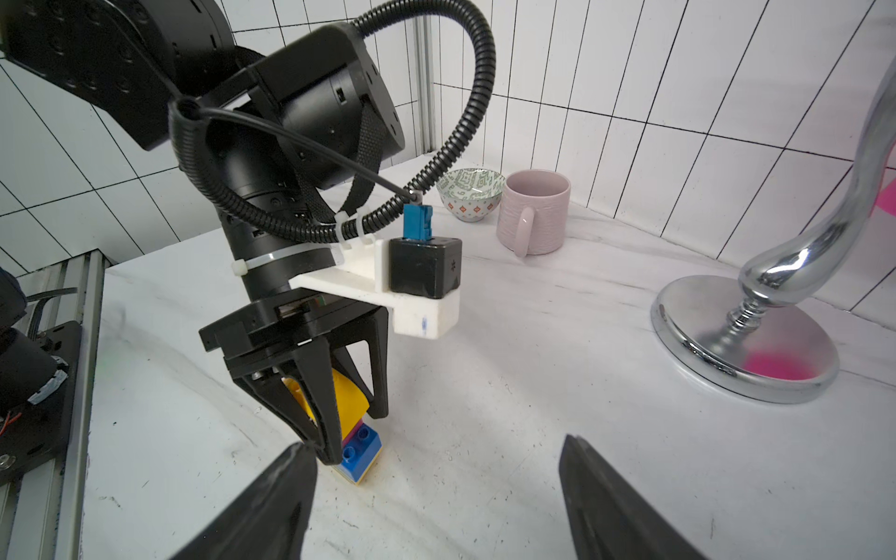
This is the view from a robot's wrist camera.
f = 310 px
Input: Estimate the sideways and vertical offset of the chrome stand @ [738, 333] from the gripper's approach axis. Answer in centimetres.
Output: right 30.5 cm / down 9.8 cm
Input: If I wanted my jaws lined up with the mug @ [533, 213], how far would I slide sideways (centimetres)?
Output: right 12.2 cm
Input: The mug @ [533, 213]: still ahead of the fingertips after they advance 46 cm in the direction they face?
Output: no
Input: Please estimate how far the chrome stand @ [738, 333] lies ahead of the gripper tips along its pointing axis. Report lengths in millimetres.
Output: about 201 mm
